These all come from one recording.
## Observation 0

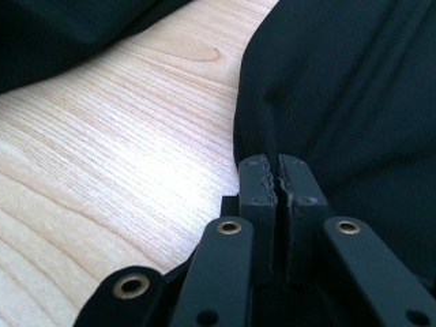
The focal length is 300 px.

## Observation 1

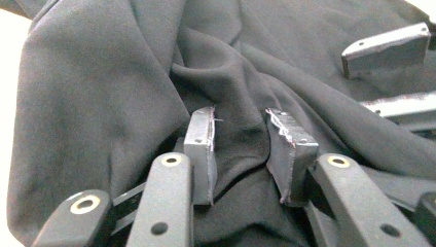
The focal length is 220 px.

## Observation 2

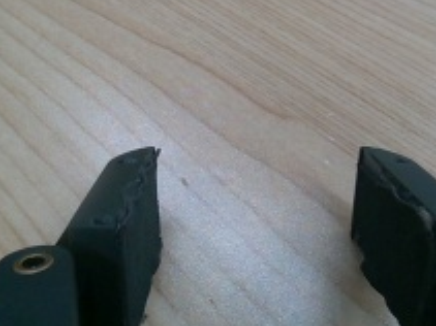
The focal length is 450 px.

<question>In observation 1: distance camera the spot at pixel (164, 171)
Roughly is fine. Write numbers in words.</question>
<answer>Seventy-one millimetres.</answer>
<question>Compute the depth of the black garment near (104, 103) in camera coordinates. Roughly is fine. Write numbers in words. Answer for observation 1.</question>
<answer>Ninety-three millimetres.</answer>
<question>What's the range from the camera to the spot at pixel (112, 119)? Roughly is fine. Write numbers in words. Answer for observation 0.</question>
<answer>One hundred thirty-eight millimetres.</answer>
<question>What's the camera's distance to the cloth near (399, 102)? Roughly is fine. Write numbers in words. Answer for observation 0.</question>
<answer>One hundred twenty-three millimetres.</answer>
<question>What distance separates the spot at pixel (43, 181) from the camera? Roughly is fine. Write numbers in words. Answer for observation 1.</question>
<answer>Eighty-three millimetres.</answer>
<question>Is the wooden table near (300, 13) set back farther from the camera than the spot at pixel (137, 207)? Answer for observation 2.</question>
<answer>Yep.</answer>
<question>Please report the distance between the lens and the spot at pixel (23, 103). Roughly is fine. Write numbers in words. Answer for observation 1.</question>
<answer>Eighty-one millimetres.</answer>
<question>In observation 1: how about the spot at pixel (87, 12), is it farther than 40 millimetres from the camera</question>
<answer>Yep.</answer>
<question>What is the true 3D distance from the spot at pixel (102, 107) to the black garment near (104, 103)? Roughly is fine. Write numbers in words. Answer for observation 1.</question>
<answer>Two millimetres.</answer>
